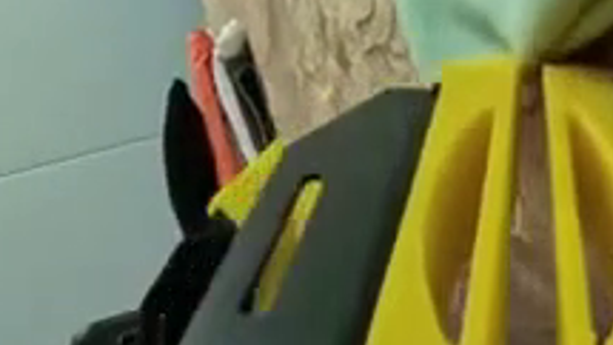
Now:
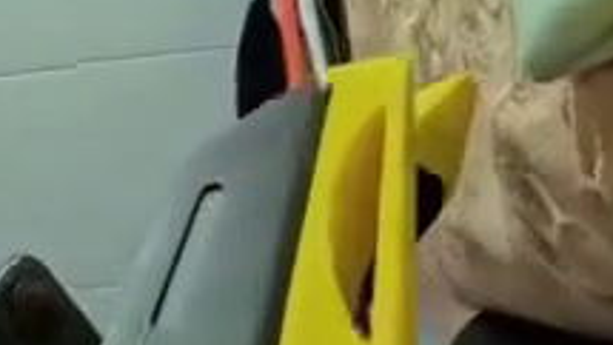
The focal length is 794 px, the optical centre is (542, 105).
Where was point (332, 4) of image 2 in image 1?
[249, 82]
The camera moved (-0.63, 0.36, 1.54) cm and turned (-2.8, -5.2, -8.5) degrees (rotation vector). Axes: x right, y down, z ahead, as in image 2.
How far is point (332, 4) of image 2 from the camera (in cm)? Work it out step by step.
Match in image 1: (249, 82)
Lens distortion: too large to triangulate
Estimated depth: about 107.6 cm
